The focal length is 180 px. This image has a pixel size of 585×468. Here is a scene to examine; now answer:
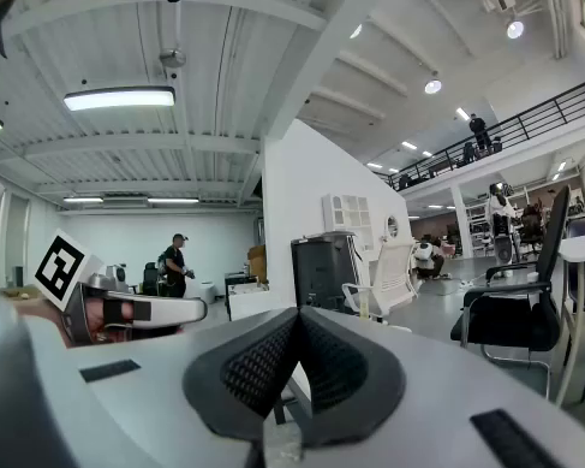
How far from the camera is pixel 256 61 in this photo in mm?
1255

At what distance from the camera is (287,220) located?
2097 millimetres

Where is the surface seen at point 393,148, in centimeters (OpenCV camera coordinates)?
(408.4, -343.4, 628.1)

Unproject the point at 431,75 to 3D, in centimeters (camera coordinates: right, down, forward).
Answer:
(414.4, -471.0, 339.2)

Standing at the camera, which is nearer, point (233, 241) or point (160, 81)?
point (160, 81)

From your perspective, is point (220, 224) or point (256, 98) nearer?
point (256, 98)

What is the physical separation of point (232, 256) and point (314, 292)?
145.75 inches

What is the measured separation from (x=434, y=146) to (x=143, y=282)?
31.568 ft

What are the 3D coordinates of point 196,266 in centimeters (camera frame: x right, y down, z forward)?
(-258.8, 89.5, 461.4)

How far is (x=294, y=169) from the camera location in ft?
10.178

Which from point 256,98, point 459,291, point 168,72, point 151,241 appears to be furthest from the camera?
point 151,241

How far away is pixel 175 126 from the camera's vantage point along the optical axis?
1940 millimetres

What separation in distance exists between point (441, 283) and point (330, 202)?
263.3 cm

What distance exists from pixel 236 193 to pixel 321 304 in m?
3.636

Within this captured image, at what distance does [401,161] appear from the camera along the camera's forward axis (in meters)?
6.365

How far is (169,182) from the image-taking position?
3491 millimetres

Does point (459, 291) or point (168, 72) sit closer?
point (168, 72)

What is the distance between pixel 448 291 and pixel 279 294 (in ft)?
8.631

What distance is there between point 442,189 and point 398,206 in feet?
6.771

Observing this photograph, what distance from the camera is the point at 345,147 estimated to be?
7.180 meters

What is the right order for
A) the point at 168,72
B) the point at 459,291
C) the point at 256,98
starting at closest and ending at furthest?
the point at 168,72 < the point at 256,98 < the point at 459,291

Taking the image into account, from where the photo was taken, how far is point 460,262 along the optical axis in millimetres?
3775

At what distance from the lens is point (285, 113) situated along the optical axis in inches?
66.91
